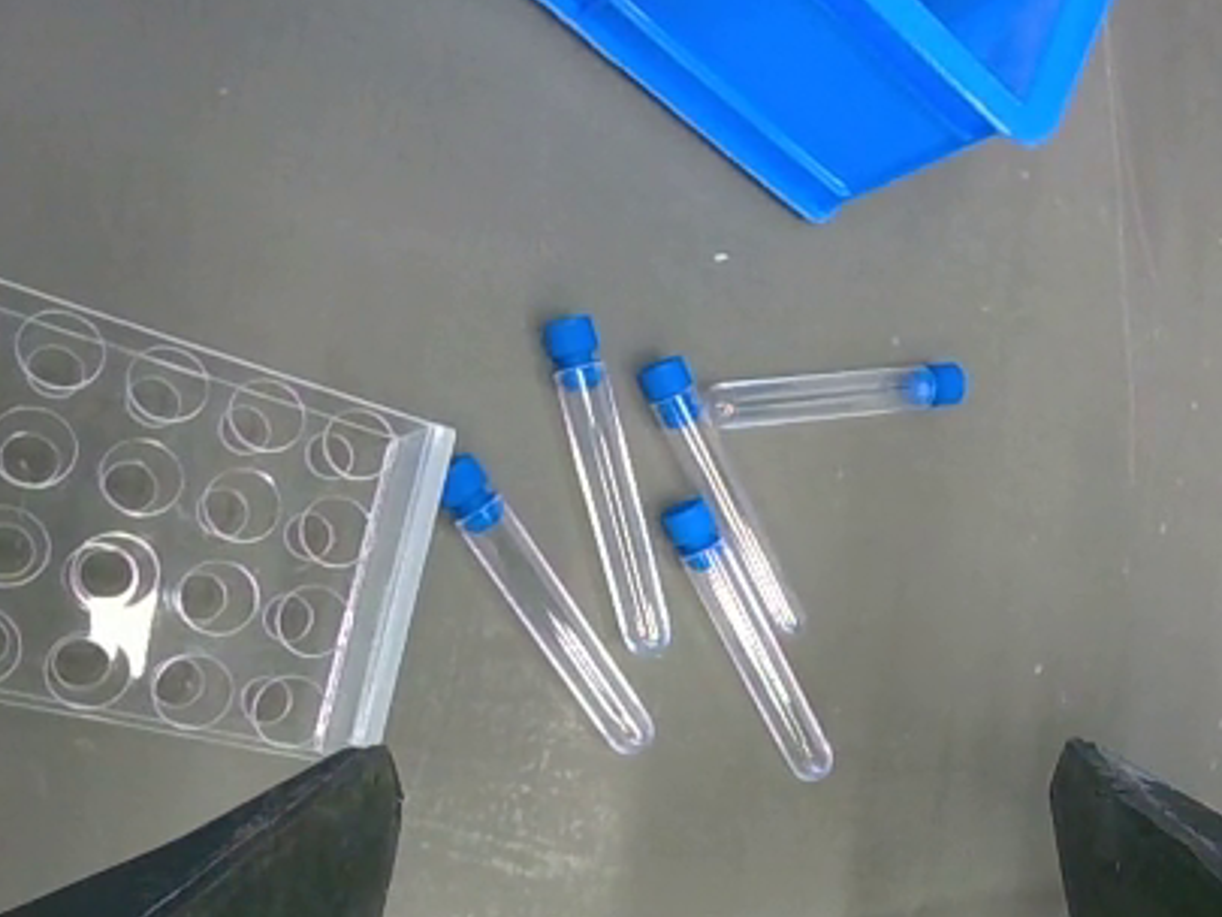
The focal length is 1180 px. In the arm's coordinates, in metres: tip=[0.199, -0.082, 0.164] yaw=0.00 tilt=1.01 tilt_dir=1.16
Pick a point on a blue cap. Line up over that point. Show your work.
Blue cap: pixel (472, 502)
Where the gripper would land: (392, 716)
Offset right in the picture ≈ 0.018 m
Offset up in the picture ≈ 0.051 m
Picture right, in the arm's axes = (cos(yaw), sin(yaw)) = (cos(0.00), sin(0.00)) = (1.000, 0.000)
Picture up, in the arm's axes = (-sin(yaw), cos(yaw)) = (0.000, 1.000)
Move = offset right · picture right + offset up · picture up = 0.018 · (1.000, 0.000) + 0.051 · (0.000, 1.000) = (0.018, 0.051) m
New position = tip + move = (0.199, -0.082) + (0.018, 0.051) = (0.217, -0.031) m
Length of the move = √(0.018² + 0.051²) = 0.054 m
Lined up to begin with (within 0.02 m)? 0.054 ≥ 0.02, so no
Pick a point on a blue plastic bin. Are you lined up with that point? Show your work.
Blue plastic bin: pixel (834, 76)
Where the gripper would land: (392, 716)
Offset right in the picture ≈ 0.090 m
Offset up in the picture ≈ 0.151 m
Picture right, in the arm's axes = (cos(yaw), sin(yaw)) = (cos(0.00), sin(0.00)) = (1.000, 0.000)
Picture up, in the arm's axes = (-sin(yaw), cos(yaw)) = (0.000, 1.000)
Move = offset right · picture right + offset up · picture up = 0.090 · (1.000, 0.000) + 0.151 · (0.000, 1.000) = (0.090, 0.151) m
New position = tip + move = (0.199, -0.082) + (0.090, 0.151) = (0.289, 0.069) m
Length of the move = √(0.090² + 0.151²) = 0.176 m
Lined up (within 0.02 m)? 0.176 ≥ 0.02, so no
